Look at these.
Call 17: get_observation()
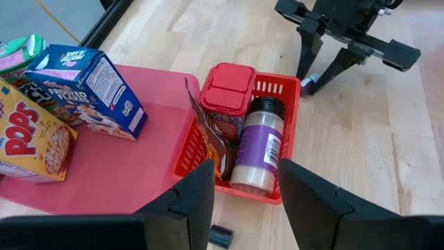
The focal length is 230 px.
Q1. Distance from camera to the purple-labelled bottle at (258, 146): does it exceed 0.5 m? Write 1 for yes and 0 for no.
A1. 0

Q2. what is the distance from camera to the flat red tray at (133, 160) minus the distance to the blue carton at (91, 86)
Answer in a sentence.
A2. Taking the blue carton at (91, 86) as the reference, the flat red tray at (133, 160) is farther away by 0.078 m.

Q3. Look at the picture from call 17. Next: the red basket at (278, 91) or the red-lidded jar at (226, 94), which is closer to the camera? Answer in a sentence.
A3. Measured from the camera, the closer of the red basket at (278, 91) and the red-lidded jar at (226, 94) is the red-lidded jar.

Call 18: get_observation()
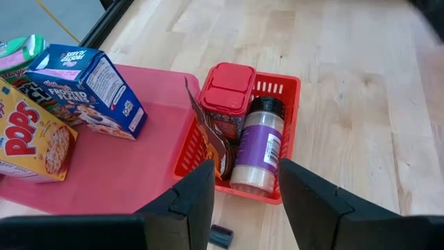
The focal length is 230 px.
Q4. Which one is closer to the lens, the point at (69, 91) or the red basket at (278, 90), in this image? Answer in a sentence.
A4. Of the point at (69, 91) and the red basket at (278, 90), the camera is closer to the point at (69, 91).

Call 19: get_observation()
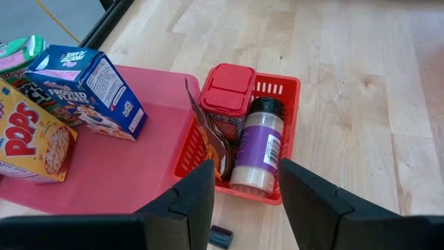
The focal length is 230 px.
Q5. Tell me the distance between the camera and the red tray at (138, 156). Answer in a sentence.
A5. From the viewpoint of this photo, the red tray at (138, 156) is 0.301 m away.

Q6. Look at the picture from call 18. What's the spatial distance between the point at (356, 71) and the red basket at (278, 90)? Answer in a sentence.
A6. Taking depth into account, the point at (356, 71) and the red basket at (278, 90) are 0.147 m apart.

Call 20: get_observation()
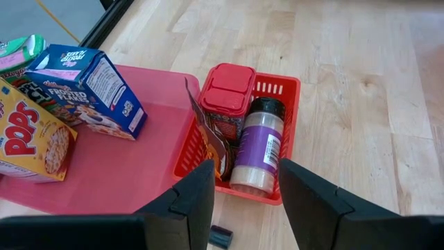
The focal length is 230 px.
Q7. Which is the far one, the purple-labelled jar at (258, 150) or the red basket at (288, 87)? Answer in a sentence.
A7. Of the purple-labelled jar at (258, 150) and the red basket at (288, 87), the one sitting further away is the red basket.

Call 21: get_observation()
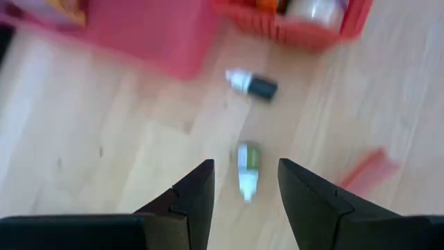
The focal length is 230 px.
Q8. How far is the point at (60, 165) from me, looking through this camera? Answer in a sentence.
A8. Looking through the camera, the point at (60, 165) is about 0.245 m away.

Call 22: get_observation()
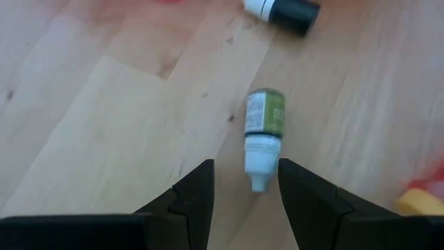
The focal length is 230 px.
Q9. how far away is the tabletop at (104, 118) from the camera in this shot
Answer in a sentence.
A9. The range from the camera to the tabletop at (104, 118) is 0.132 m.

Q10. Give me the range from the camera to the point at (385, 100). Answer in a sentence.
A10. The point at (385, 100) has a depth from the camera of 0.123 m.

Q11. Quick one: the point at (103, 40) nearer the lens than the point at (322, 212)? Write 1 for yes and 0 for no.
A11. 0

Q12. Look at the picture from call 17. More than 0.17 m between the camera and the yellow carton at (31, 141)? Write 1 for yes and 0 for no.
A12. 1

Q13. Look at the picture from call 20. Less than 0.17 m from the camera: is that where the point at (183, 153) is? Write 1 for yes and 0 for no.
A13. 0

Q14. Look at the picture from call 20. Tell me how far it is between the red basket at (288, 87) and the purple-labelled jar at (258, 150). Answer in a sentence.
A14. The purple-labelled jar at (258, 150) lies at a distance from the red basket at (288, 87) of about 0.092 m.

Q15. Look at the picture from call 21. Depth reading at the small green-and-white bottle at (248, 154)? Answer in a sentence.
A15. The camera sees the small green-and-white bottle at (248, 154) at a depth of 0.194 m.

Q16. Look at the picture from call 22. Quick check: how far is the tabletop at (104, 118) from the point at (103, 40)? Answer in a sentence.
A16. Going straight from the tabletop at (104, 118) to the point at (103, 40) covers 0.054 m.

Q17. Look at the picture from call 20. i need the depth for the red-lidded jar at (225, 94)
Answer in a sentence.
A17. The camera sees the red-lidded jar at (225, 94) at a depth of 0.232 m.

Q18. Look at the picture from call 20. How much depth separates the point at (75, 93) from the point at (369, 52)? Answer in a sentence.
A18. The point at (369, 52) is farther from the camera than the point at (75, 93) by 0.123 m.

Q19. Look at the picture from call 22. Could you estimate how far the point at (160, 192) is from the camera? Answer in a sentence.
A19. The estimated depth of the point at (160, 192) from the camera is 0.120 m.

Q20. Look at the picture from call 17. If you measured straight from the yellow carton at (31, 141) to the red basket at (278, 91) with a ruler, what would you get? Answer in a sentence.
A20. The segment joining the yellow carton at (31, 141) and the red basket at (278, 91) has a length of 0.294 m.

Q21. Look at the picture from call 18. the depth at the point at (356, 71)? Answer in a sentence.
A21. The point at (356, 71) is at a depth of 0.337 m.

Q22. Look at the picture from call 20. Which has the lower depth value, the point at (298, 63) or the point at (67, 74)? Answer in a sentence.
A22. Comparing how far the point at (298, 63) and the point at (67, 74) are from the camera, the nearer is the point at (67, 74).

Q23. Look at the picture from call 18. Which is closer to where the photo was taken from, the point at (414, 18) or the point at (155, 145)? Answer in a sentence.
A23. Weighing the point at (414, 18) against the point at (155, 145) for camera distance, the nearer is the point at (155, 145).

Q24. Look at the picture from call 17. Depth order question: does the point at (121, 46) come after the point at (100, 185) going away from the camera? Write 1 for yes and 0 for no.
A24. 1

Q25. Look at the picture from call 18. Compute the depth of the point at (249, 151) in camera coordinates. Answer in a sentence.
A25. The point at (249, 151) is at a depth of 0.240 m.

